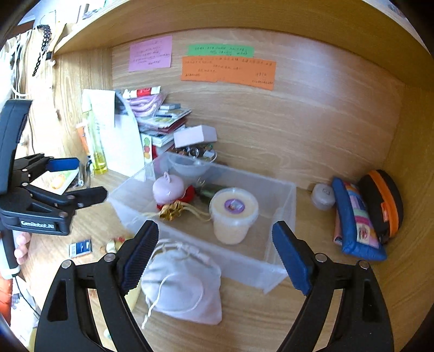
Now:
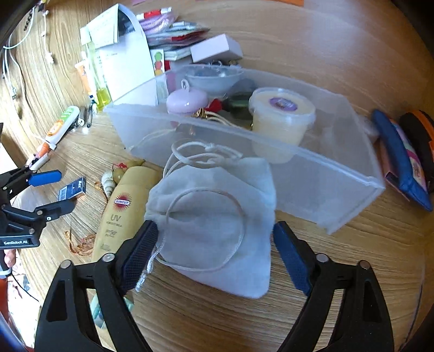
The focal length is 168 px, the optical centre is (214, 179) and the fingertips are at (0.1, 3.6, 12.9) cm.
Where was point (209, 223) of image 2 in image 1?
[182, 288]
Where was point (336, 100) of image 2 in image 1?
[283, 190]
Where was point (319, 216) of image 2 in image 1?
[257, 282]
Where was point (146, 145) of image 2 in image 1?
[137, 223]
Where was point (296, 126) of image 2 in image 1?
[239, 227]
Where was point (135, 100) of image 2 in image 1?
[128, 180]
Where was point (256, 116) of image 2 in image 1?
[213, 219]
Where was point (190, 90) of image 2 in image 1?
[170, 181]
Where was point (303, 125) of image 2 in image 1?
[247, 225]
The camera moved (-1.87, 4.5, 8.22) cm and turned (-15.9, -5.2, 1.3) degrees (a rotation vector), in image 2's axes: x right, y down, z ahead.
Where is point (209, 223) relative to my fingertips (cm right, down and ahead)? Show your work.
Same point in image 1: (182, 288)
Lens distortion: too large to triangulate
Estimated depth ≈ 10.3 cm
Right of the camera = (x - centre x) · depth / focal length = (209 - 214) · 10.3 / 168 = -0.3 cm
Down from the camera = (y - centre y) · depth / focal length = (223 - 179) · 10.3 / 168 = 2.7 cm
Offset = (right, down, depth) - fingertips = (-0.3, 2.7, 10.3) - (0.1, 3.6, 12.9) = (-0.4, -0.9, -2.6) cm
Would the fingertips close on that exact spot? maybe
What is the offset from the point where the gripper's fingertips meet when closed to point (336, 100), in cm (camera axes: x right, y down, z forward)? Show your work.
Same point in image 1: (283, 190)
Lens distortion: too large to triangulate
Estimated depth ≈ 16.0 cm
Right of the camera ≈ 16.3 cm
Down from the camera ≈ -10.5 cm
Offset = (right, down, depth) - fingertips = (16.3, -10.5, 16.0) - (0.1, 3.6, 12.9) = (16.2, -14.1, 3.1) cm
Would the fingertips close on that exact spot? no
